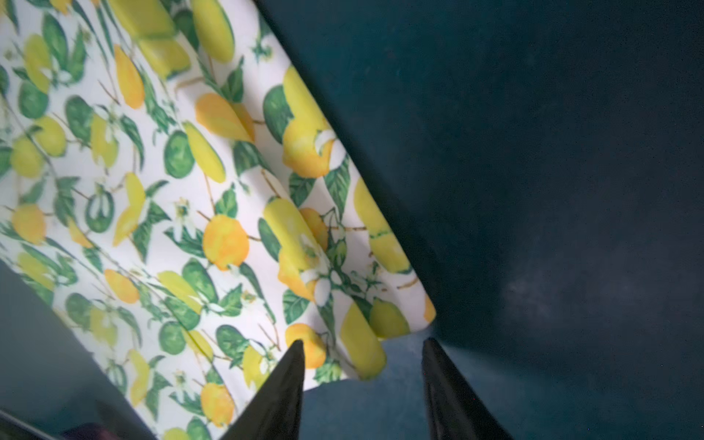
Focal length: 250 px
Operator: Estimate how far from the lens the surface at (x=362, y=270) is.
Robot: Roughly 10.0 centimetres.
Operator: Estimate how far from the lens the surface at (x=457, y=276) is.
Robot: Roughly 9.8 centimetres.
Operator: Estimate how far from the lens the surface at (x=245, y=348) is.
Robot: Roughly 11.9 centimetres.
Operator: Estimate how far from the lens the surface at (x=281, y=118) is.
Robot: Roughly 9.7 centimetres.
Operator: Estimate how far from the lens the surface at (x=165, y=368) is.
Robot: Roughly 14.1 centimetres.
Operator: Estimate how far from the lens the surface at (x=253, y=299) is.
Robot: Roughly 10.9 centimetres.
